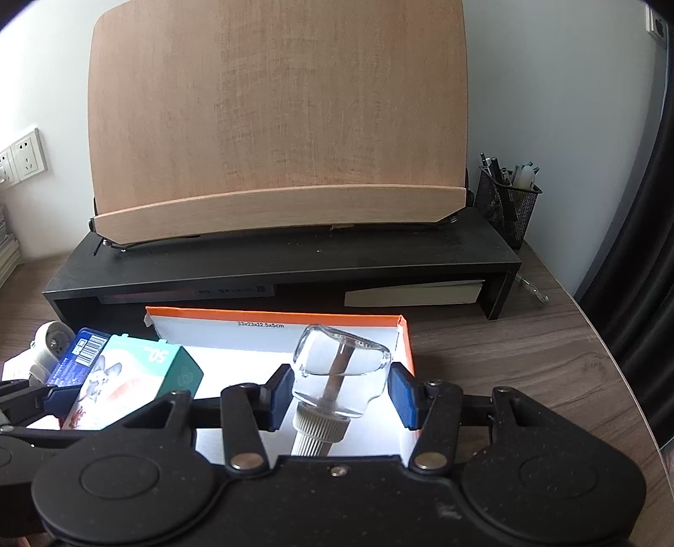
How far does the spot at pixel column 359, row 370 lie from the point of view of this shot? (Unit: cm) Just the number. 12.9
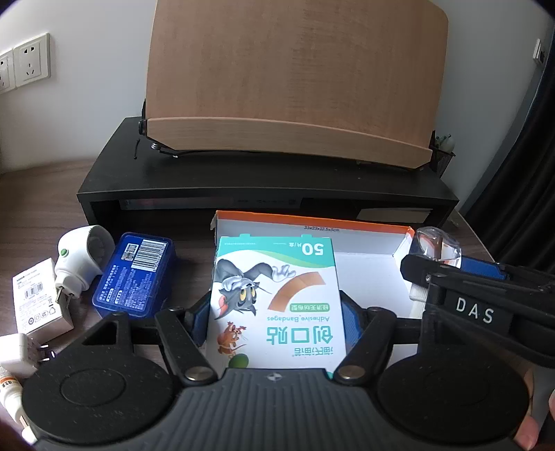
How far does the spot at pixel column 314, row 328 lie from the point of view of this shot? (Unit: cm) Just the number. 11.9
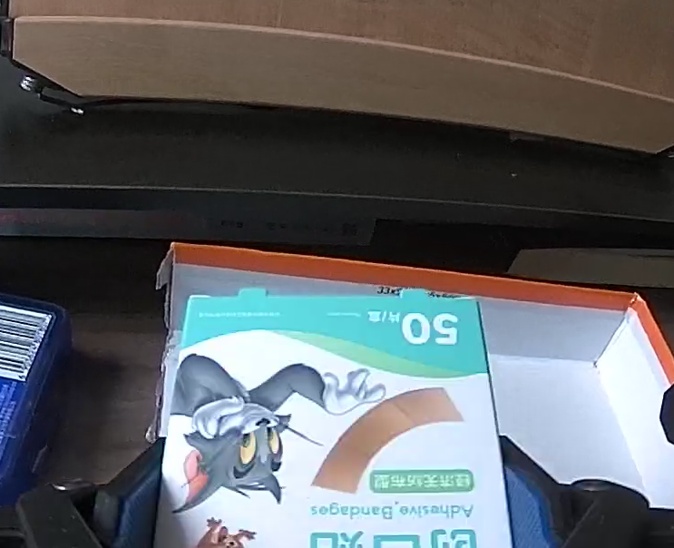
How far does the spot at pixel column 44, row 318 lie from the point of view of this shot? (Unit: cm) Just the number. 25.3
